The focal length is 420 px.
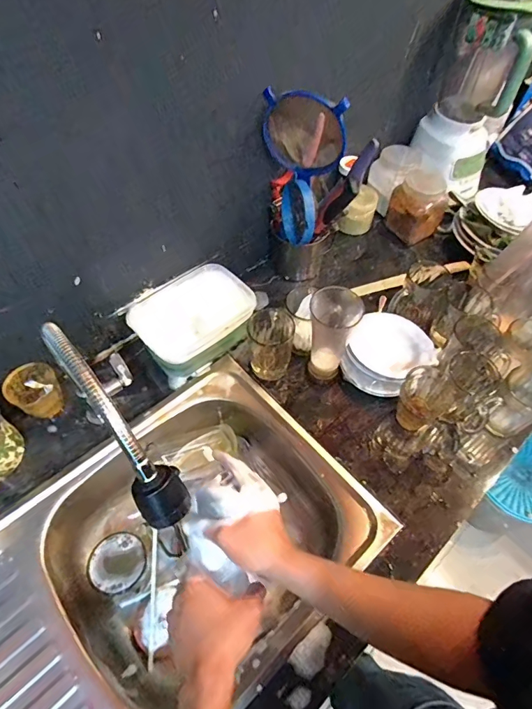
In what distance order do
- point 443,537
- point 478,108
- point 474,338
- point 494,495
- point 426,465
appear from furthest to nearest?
point 494,495 → point 478,108 → point 474,338 → point 426,465 → point 443,537

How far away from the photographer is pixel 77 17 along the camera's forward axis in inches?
16.91

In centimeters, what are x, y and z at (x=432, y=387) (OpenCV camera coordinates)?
(26.7, 5.3, 65.6)

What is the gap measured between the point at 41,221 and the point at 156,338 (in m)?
0.234

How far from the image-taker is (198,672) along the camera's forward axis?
15.29 inches

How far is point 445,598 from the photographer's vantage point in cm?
38.9

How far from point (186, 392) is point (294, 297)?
1.073 feet

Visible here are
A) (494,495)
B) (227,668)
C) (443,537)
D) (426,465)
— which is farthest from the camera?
(494,495)

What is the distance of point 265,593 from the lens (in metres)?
0.460

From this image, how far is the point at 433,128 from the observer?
0.900 meters

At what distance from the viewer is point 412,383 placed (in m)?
0.681

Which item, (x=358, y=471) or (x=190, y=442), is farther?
(x=190, y=442)

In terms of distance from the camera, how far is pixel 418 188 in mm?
873

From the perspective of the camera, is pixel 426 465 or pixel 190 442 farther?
pixel 190 442

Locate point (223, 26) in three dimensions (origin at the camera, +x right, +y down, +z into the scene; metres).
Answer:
(-0.053, -0.409, 0.525)

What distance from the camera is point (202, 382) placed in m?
0.727

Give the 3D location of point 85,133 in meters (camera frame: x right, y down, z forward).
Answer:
(-0.214, -0.263, 0.509)

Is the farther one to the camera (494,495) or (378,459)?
(494,495)

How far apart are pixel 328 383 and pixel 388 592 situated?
384 millimetres

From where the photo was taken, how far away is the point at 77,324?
69.5cm

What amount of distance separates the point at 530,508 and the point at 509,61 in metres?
1.152

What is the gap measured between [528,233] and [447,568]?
1.191m

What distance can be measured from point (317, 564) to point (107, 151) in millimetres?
550
